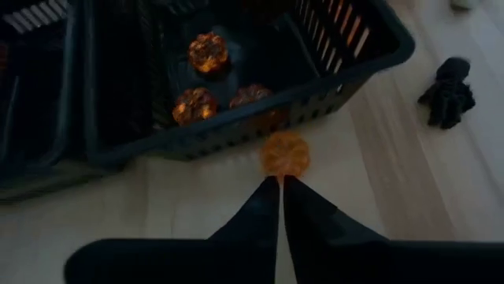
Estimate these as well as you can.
What left/right and up/down correction puts the black trinket at (447, 93) dead ahead of the jaws in cm? Right by 8.1 centimetres and up by 3.6 centimetres.
How far must the end effector move forward until its tips are level with the black trinket at (447, 93) in cm? 2.5 centimetres.
